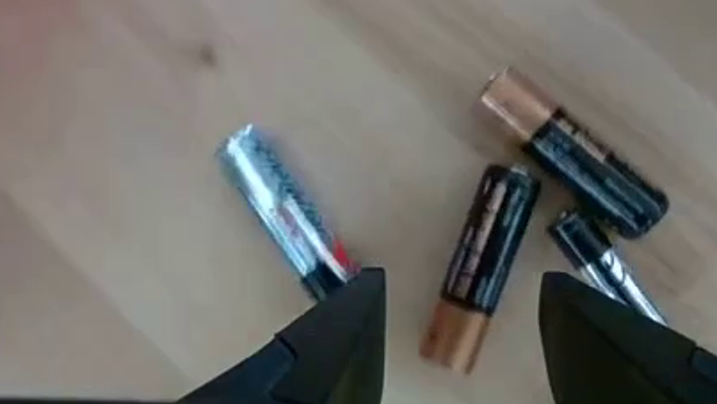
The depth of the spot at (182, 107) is fifteen centimetres.
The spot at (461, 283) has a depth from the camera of thirteen centimetres.
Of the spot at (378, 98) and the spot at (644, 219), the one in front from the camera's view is the spot at (644, 219).
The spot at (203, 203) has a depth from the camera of fifteen centimetres.
